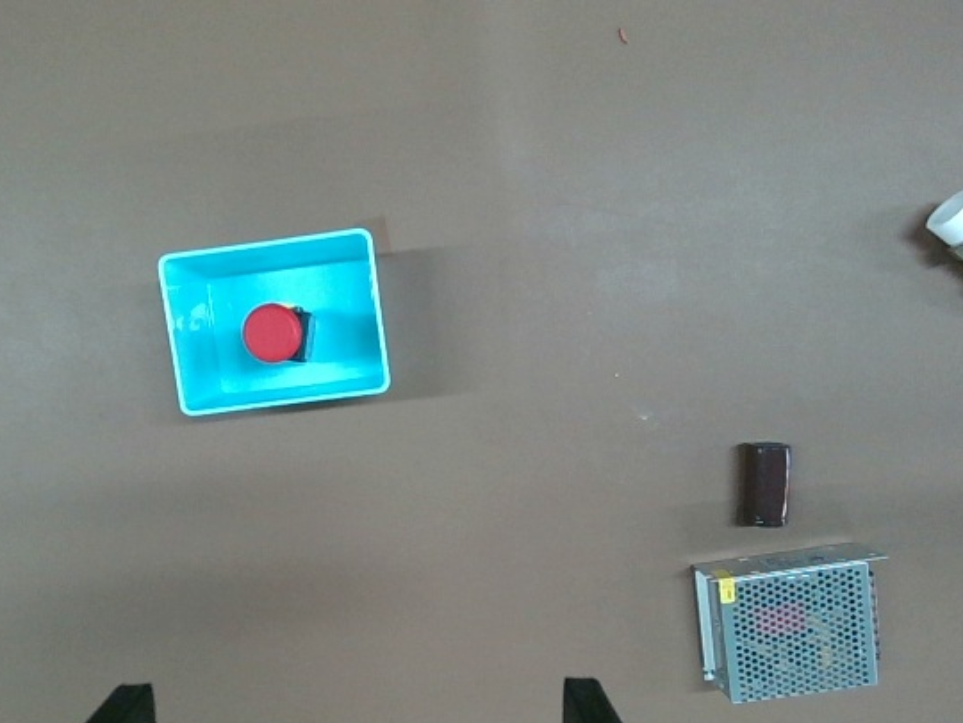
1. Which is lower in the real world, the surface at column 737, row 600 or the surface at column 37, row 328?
surface at column 37, row 328
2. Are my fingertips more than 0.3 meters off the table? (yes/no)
Yes.
